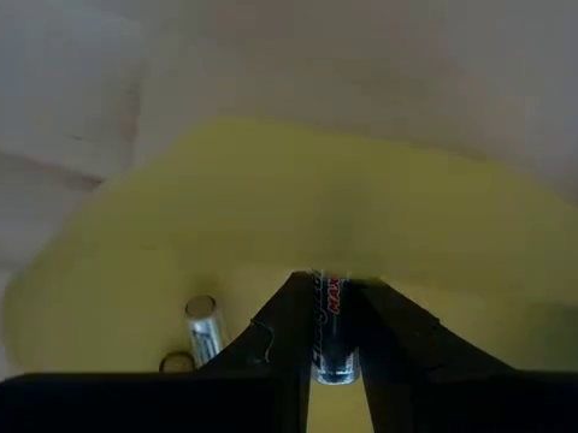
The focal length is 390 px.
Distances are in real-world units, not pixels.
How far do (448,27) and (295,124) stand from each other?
0.145ft

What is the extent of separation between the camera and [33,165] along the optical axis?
0.114 m

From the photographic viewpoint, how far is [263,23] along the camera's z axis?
0.303ft

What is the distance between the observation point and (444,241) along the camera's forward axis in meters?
0.118

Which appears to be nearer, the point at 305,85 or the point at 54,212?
the point at 305,85

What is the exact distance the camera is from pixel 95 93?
10.2 centimetres

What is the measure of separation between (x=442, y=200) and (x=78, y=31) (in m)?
0.106

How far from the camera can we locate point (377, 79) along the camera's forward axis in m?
0.100

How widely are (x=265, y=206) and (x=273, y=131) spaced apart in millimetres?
22

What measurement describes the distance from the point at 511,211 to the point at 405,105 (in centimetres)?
4.9

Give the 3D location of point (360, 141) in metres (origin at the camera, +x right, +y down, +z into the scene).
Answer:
(0.020, -0.021, 0.110)

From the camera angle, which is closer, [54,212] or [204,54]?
[204,54]

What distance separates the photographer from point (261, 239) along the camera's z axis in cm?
12.0

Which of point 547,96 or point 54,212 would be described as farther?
point 54,212

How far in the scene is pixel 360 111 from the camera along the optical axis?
0.104 metres

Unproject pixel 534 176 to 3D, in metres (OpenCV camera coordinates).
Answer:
(0.074, -0.012, 0.115)

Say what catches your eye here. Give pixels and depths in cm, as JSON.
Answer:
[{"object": "battery", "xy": [330, 331], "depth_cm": 9.2}]

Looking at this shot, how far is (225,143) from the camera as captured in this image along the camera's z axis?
111 mm
